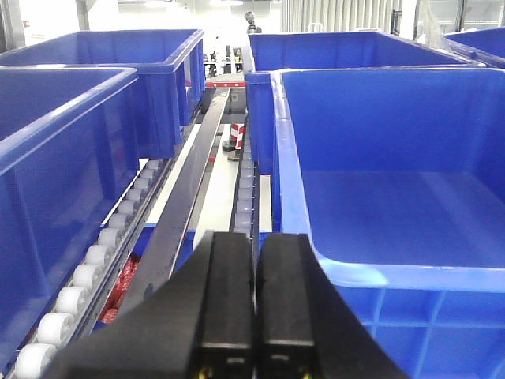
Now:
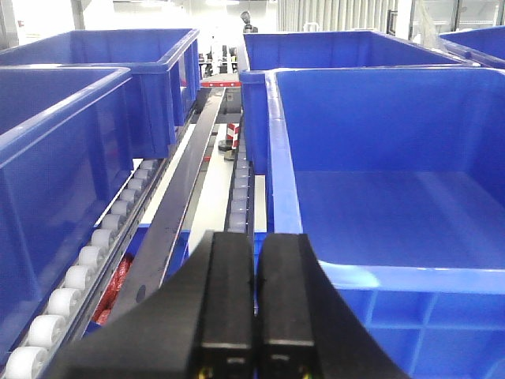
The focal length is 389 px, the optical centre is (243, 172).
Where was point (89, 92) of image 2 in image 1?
[96, 93]
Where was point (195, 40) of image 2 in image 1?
[200, 41]
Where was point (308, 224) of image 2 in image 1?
[316, 224]
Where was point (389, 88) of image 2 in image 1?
[394, 89]
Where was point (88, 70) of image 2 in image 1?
[95, 71]
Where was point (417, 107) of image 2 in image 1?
[423, 108]
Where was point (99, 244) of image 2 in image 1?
[105, 243]
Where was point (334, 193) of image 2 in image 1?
[339, 193]
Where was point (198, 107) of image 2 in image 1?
[203, 108]
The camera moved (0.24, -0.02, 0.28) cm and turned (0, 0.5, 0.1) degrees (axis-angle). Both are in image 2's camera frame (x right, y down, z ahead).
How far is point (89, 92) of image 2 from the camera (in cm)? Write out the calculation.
In image 1: (96, 93)
Lens distortion: small
Corrected for the turn = (96, 93) rotated by (0, -0.5, -0.1) degrees = (92, 93)
Parallax in x = 92 − 89 = 3 px, too small to triangulate
Depth by eye ≈ 45.7 cm
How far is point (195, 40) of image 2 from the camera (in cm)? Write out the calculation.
In image 1: (200, 41)
Lens distortion: small
Corrected for the turn = (200, 41) rotated by (0, -0.5, -0.1) degrees = (196, 41)
Parallax in x = 196 − 195 = 1 px, too small to triangulate
Depth by eye ≈ 98.8 cm
